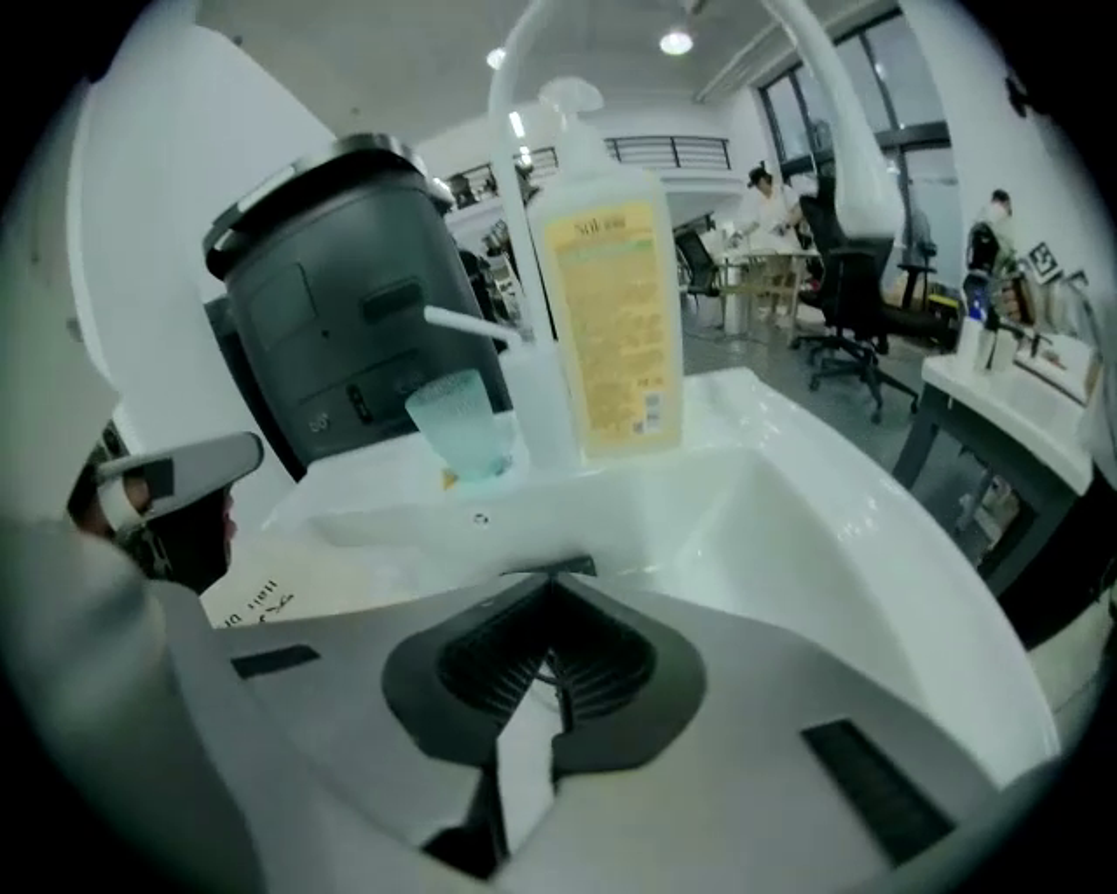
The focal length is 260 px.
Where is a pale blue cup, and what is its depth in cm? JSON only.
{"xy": [451, 411], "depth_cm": 22.8}
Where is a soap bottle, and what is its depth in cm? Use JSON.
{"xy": [599, 219], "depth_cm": 13.5}
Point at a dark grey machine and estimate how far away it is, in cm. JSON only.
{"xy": [323, 364], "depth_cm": 40.3}
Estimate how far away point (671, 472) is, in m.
0.238
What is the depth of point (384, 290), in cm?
39.1
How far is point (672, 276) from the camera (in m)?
0.153
